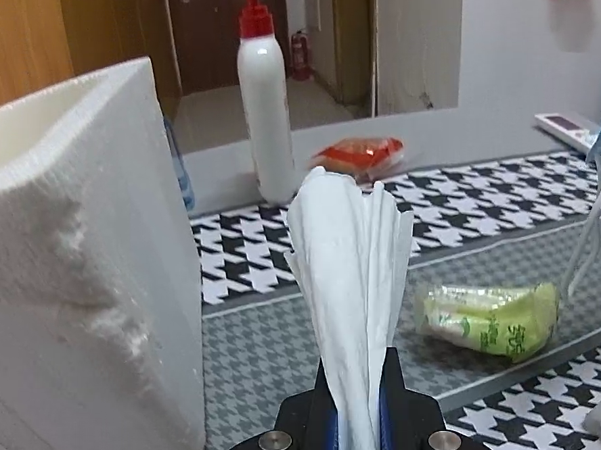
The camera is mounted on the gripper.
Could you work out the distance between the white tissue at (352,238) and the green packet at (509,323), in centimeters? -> 12.7
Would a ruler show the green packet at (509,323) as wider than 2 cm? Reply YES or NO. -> YES
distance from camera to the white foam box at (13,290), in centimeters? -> 9.5
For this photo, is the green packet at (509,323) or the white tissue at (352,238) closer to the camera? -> white tissue
